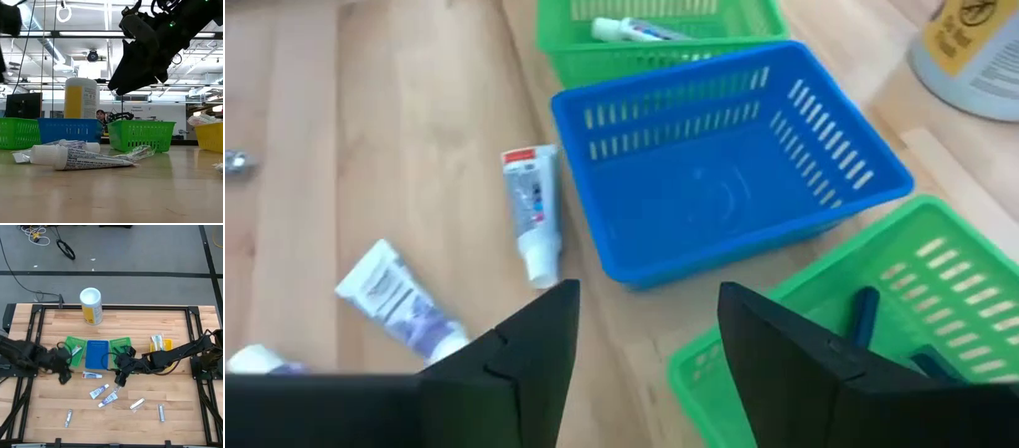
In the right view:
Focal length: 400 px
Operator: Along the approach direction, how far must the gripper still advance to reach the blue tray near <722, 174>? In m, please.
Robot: I'd say 0.157 m.
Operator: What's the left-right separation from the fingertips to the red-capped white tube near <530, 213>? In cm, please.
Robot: 6.2 cm left or so.
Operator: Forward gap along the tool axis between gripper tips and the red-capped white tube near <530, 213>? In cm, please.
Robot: Still 12.1 cm.
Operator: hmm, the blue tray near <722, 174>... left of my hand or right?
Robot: For the blue tray near <722, 174>, it's right.
